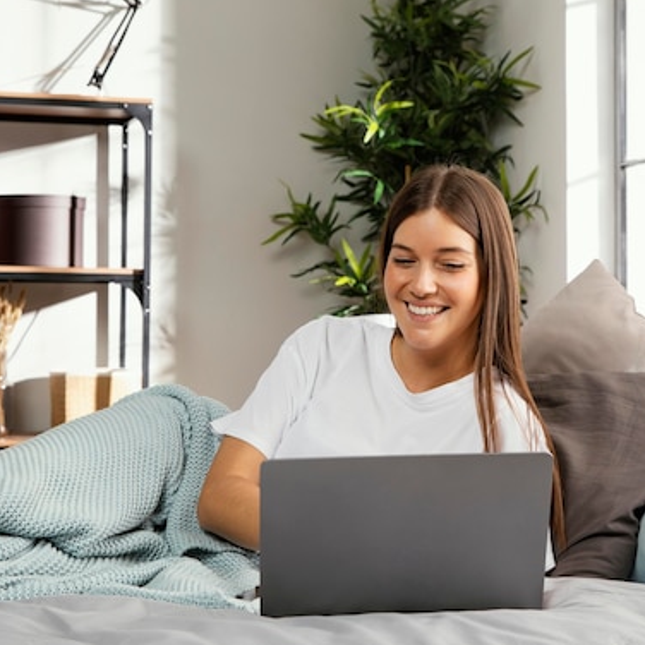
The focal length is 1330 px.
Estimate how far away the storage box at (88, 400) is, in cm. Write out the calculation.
Edge pixels: (49, 390), (138, 386)
Physical size ≈ 27.4 cm
Size in pixels = √((138 − 49)² + (390 − 386)²) = 89 px
Depth = focal length × physical size / size in pixels = 1330 × 27.4 / 89 = 409.5 cm
